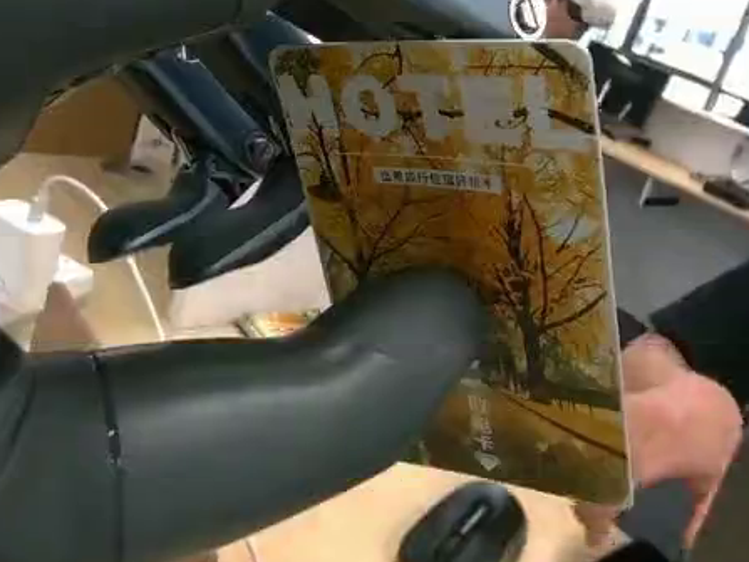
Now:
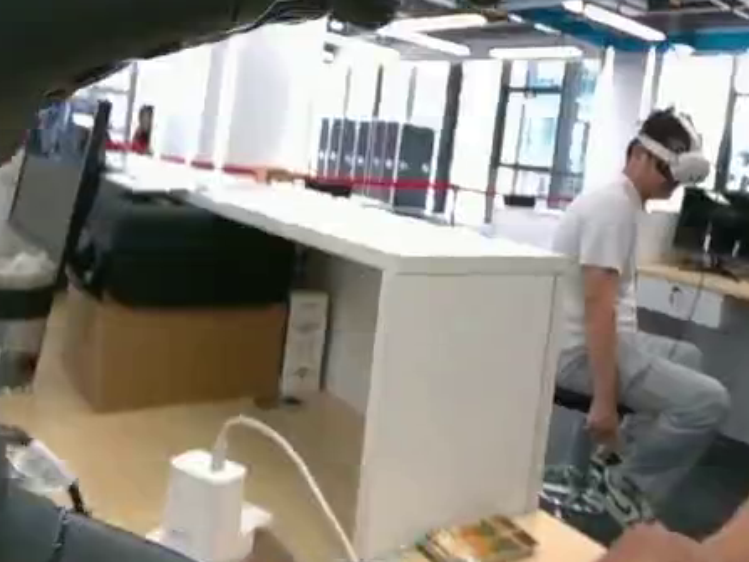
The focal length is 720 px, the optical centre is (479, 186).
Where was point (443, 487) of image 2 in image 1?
[269, 275]
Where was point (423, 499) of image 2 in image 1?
[247, 282]
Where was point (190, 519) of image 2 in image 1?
[2, 262]
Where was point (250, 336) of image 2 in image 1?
[103, 97]
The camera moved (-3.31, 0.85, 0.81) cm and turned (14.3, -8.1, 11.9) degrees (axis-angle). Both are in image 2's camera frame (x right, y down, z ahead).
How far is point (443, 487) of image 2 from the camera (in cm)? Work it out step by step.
Match in image 1: (269, 275)
Lens distortion: small
Corrected for the turn = (269, 275) rotated by (-14.3, 8.1, -11.9) degrees = (407, 495)
Parallax in x = 407 - 443 = -36 px
Pixels from centre = 407 - 479 = -72 px
Depth = (focal length * move right - pixels from centre * move ahead) / parallax = (720 * (-3.31) - (-72) * 0.81) / (-36) = (-2383.2 - (-58.32)) / (-36) = -2324.88 / (-36) = 64.6 cm
